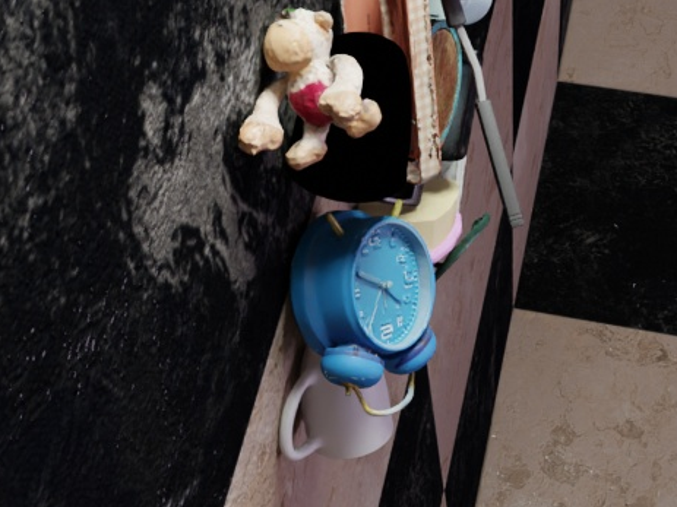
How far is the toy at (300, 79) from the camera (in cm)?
84.2
